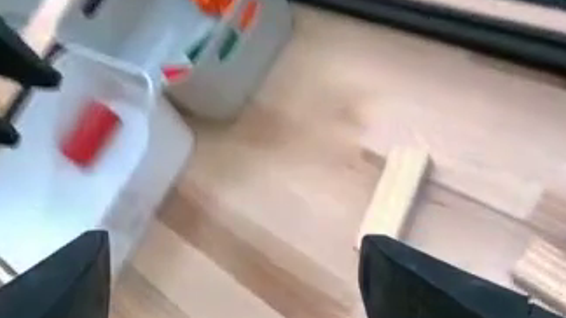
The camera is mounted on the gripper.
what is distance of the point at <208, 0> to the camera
About 52.1 cm.
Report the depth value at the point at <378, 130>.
About 42.7 cm.
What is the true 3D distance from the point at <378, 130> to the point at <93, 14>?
About 30.3 cm.
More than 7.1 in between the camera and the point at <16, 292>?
No.
